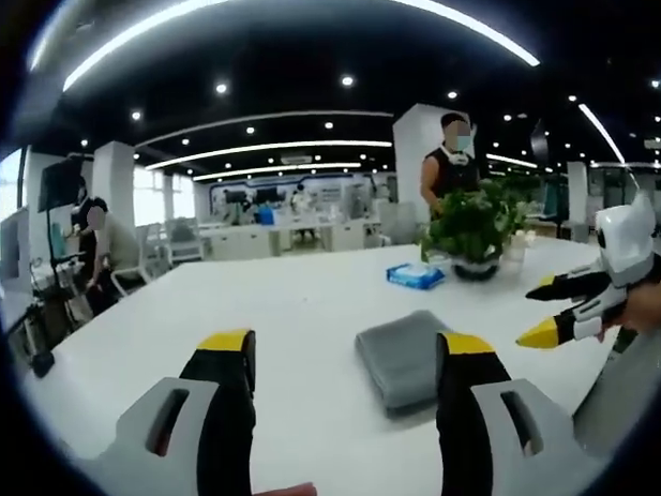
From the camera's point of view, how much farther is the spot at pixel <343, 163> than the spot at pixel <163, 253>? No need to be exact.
Around 11 ft
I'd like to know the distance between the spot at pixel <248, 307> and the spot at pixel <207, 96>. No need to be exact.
Around 12 ft
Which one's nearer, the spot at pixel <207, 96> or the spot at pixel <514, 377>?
The spot at pixel <514, 377>
